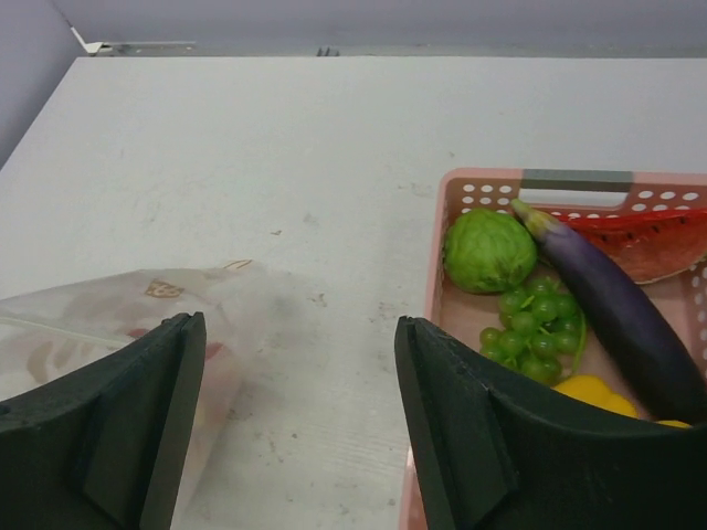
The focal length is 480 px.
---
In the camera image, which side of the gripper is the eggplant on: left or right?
Right.
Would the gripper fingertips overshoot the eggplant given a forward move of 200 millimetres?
Yes.
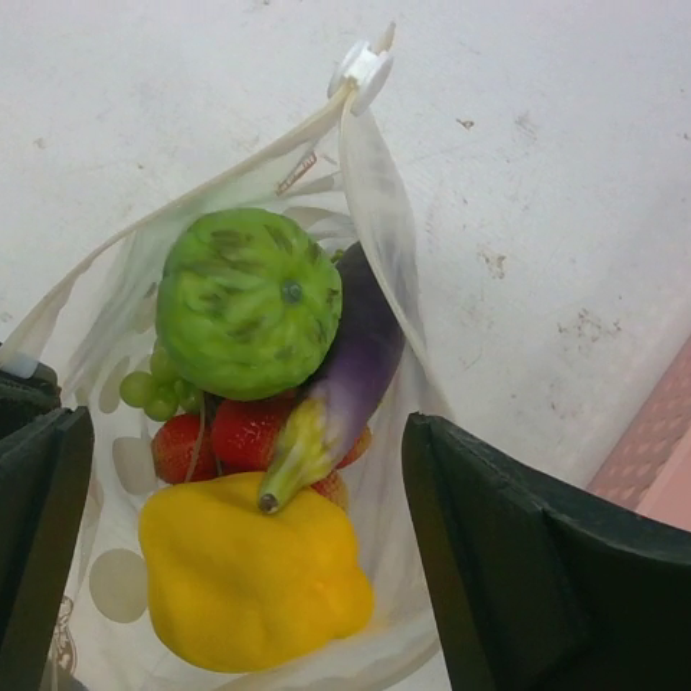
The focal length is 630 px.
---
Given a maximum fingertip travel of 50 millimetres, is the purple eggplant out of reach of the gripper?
Yes.
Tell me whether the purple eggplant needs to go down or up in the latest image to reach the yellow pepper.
Down.
